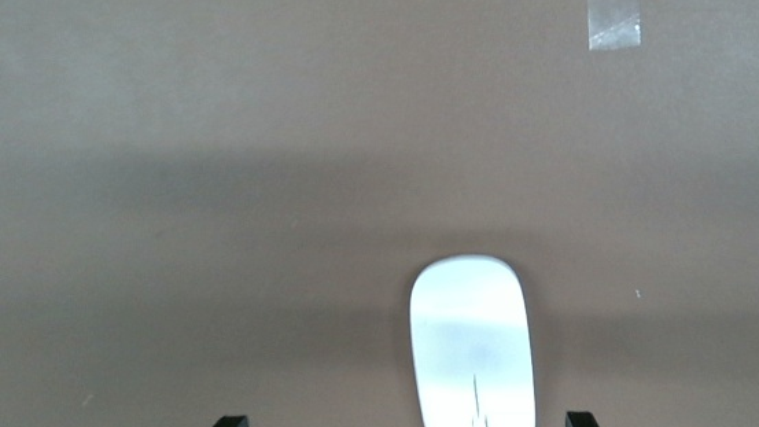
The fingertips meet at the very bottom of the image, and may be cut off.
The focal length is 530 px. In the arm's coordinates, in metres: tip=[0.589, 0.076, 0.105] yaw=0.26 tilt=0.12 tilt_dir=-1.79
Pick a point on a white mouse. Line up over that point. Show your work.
White mouse: pixel (471, 341)
Spot straight below the gripper: (434, 304)
Error right in the image ≈ 0.018 m
Error up in the image ≈ -0.018 m
Image right, in the arm's axes = (cos(yaw), sin(yaw)) = (cos(0.26), sin(0.26)) = (0.966, 0.257)
Image up, in the arm's axes = (-sin(yaw), cos(yaw)) = (-0.257, 0.966)
Move = error right × image right + error up × image up = 0.018 × (0.966, 0.257) + (-0.018) × (-0.257, 0.966) = (0.022, -0.013) m
New position = tip + move = (0.589, 0.076) + (0.022, -0.013) = (0.611, 0.063) m
Length of the move = √(0.022² + (-0.013)²) = 0.026 m
Lined up already (within 0.02 m)? 0.026 ≥ 0.02, so no
